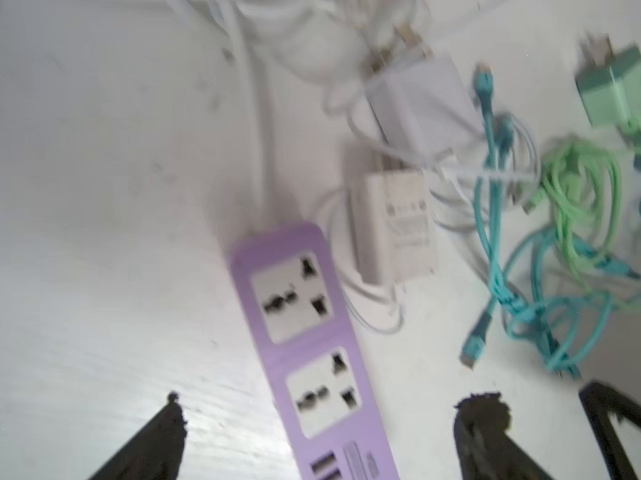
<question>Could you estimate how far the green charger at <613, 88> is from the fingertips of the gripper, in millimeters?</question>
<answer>315</answer>
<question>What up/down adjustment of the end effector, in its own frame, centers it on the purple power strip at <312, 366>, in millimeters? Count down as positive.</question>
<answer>36</answer>
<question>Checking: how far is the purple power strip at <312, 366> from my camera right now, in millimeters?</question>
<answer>156</answer>
